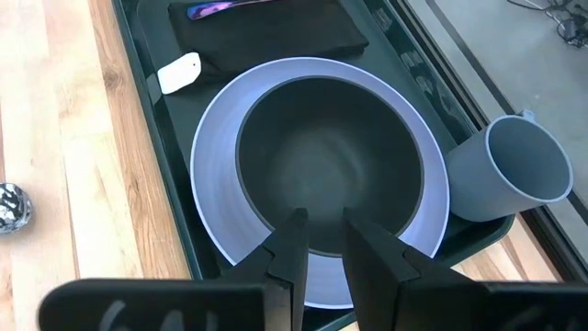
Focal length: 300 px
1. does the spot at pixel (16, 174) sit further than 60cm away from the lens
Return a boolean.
False
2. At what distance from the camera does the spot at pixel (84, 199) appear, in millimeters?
258
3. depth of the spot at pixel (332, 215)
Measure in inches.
10.7
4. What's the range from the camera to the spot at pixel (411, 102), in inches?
15.2
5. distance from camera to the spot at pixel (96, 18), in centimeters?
34.1
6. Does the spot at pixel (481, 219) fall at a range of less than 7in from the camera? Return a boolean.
False
